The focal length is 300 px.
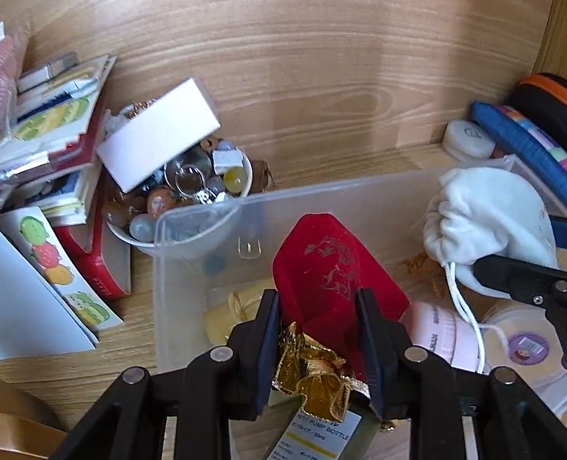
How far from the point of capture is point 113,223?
170mm

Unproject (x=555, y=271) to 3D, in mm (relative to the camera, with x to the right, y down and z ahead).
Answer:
(116, 20, 88)

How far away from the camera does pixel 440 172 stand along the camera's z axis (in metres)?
0.169

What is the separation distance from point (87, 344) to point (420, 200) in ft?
0.825

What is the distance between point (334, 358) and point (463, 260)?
77 mm

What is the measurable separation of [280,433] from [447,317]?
0.307ft

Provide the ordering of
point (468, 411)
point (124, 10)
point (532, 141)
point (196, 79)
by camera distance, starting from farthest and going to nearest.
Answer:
point (532, 141)
point (196, 79)
point (124, 10)
point (468, 411)

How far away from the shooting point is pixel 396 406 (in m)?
0.063

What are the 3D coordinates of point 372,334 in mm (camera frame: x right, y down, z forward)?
(27, 33, 86)

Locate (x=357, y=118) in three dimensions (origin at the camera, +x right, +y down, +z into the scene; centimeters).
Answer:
(7.1, -10.9, 27.3)

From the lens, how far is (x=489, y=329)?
5.19 inches

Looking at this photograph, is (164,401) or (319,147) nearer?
(164,401)

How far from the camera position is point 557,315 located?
0.078 meters

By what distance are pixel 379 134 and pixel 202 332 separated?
25.6 cm

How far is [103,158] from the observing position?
0.149m

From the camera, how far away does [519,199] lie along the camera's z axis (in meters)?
0.107

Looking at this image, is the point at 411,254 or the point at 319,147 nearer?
the point at 411,254

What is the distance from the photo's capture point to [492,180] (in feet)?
0.359

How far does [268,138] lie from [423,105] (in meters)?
0.176

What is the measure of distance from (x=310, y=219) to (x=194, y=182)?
8.2 cm

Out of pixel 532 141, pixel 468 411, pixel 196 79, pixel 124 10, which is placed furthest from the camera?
pixel 532 141

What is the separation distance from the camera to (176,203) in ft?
0.569

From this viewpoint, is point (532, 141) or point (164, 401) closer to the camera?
point (164, 401)
